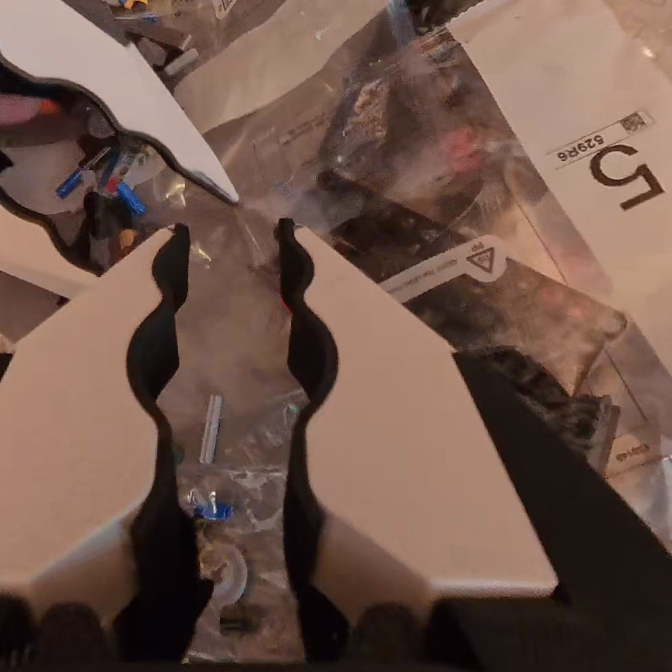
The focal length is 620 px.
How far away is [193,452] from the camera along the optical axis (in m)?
0.208

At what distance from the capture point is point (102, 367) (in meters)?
0.086

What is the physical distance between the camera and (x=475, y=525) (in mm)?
74

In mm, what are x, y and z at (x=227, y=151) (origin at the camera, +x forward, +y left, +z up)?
(241, 47, 76)

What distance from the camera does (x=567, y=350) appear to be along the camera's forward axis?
17.3 cm

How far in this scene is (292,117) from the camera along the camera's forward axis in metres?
0.231

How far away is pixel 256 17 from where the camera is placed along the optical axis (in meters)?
0.266

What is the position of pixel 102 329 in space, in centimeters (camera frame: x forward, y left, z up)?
(9.3, 3.8, 0.1)

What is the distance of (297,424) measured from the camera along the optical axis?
8.3cm

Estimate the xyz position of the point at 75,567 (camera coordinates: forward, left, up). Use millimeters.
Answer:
(63, 28, -24)

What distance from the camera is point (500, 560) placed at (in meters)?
0.071

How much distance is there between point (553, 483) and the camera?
0.266 feet
